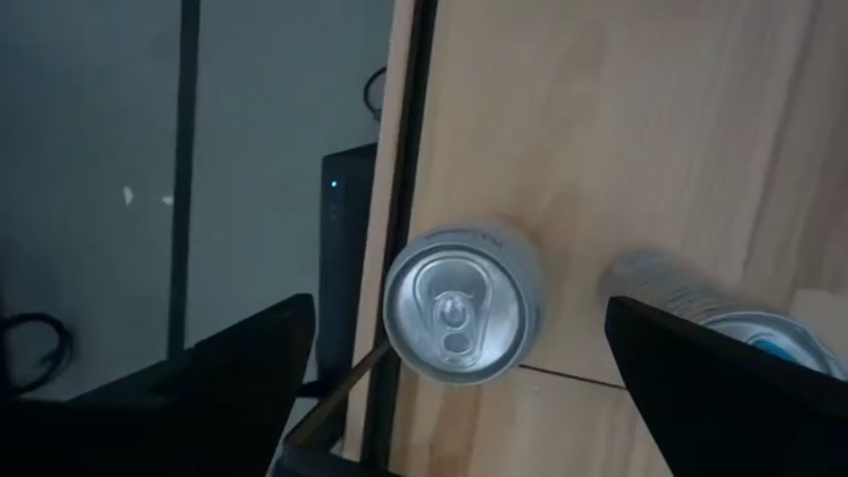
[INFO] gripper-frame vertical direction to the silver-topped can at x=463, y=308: down
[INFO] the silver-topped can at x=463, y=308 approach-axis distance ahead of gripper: 4.6 centimeters
